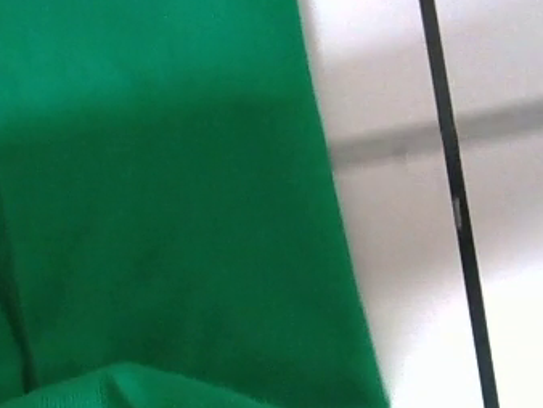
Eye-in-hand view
Tell me if the surface at (x=60, y=45) is beyond 8.8 cm from the camera. Format: JSON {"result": true}
Please determine how far apart the surface at (x=61, y=13) and the surface at (x=31, y=175) are. (in centimetres) Format: JSON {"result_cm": 5.4}
Compute the depth of the surface at (x=535, y=198) in camera coordinates. (in centimetres) Format: JSON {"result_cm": 17.9}
The surface at (x=367, y=291) from the surface at (x=354, y=174), distance (centimetres)? Format: JSON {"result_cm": 3.4}
what depth is the surface at (x=31, y=175) at
(in centimetres) Format: JSON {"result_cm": 20.6}
Estimate the camera's range to the surface at (x=233, y=45). (in centimetres) Format: JSON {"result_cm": 19.7}
Let me know the depth of the surface at (x=367, y=291). (in centimetres) Format: JSON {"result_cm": 18.5}
